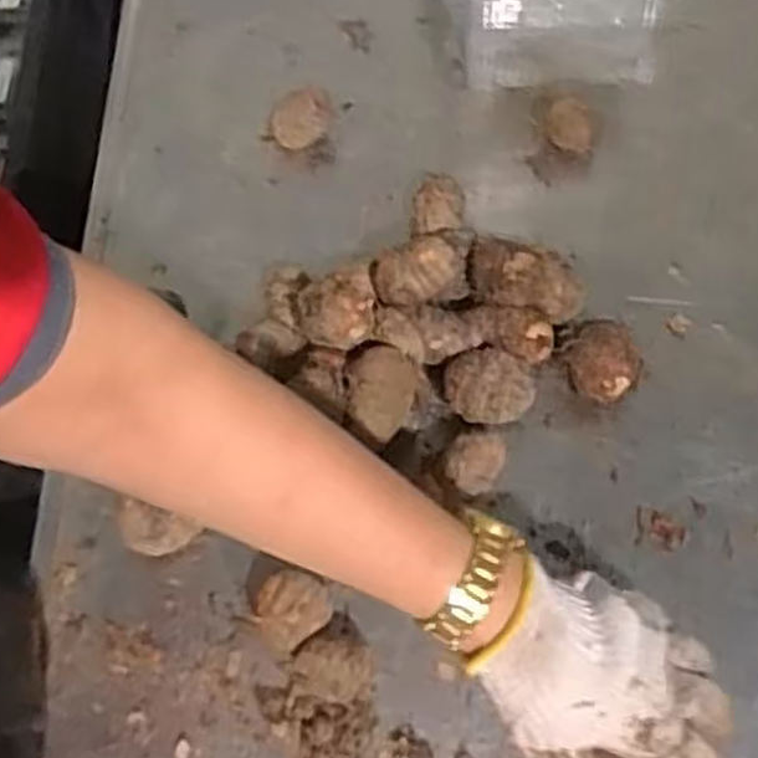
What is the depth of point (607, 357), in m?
0.613
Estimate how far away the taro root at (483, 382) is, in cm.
61.9
